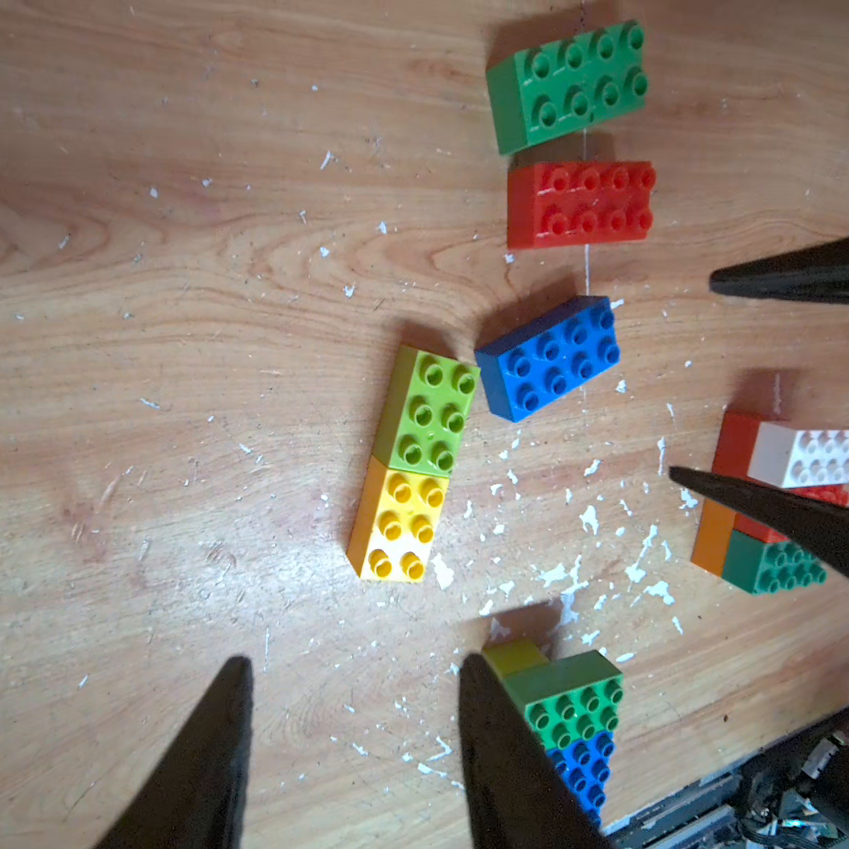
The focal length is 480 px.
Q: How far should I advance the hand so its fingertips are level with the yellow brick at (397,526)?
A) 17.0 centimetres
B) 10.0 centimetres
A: B)
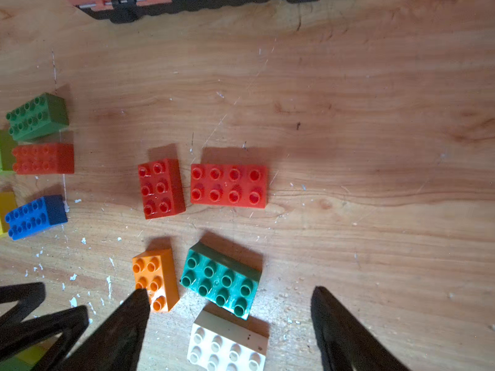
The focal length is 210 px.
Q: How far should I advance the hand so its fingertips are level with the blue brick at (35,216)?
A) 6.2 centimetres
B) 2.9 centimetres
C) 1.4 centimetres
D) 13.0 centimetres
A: D)
